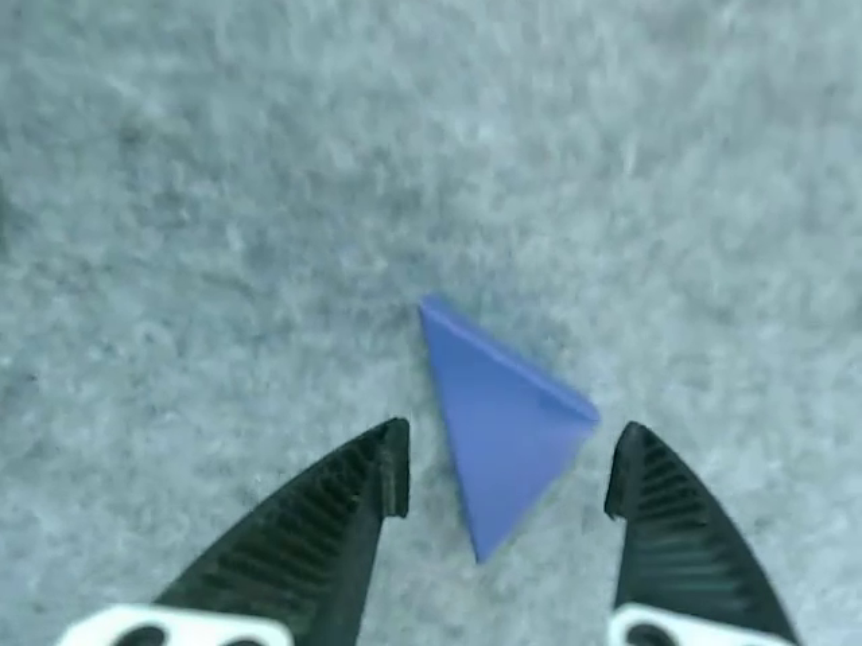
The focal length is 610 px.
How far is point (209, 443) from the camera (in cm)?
14.5
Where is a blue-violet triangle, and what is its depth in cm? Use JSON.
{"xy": [505, 419], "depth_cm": 13.1}
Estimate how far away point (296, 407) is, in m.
0.142
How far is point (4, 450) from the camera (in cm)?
14.7
